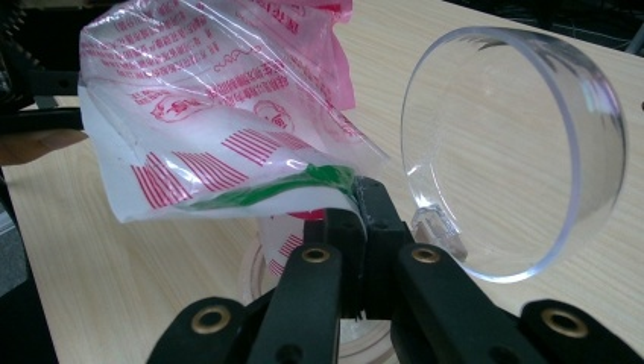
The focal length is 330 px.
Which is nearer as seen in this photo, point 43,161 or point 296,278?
point 296,278

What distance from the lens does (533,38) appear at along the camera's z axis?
0.084m

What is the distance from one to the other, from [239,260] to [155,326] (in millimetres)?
71

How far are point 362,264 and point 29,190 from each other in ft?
1.270

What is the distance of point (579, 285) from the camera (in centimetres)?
21.8

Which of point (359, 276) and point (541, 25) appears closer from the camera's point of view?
point (359, 276)

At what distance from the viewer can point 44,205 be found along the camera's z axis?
1.021 ft

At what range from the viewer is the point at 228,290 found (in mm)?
240

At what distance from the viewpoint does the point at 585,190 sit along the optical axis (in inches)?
2.87

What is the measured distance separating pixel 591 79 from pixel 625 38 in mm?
1935

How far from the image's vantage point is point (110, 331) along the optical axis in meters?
0.229

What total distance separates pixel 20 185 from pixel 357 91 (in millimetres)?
364

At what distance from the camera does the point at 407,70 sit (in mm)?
395

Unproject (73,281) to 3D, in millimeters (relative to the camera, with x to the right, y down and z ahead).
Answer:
(-194, 78, 257)

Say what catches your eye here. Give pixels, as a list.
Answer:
- crumpled film (228, 114)

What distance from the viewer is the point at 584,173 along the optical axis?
7.1 centimetres

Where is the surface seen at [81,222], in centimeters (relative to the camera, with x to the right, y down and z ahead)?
(-21.5, 3.6, 29.4)
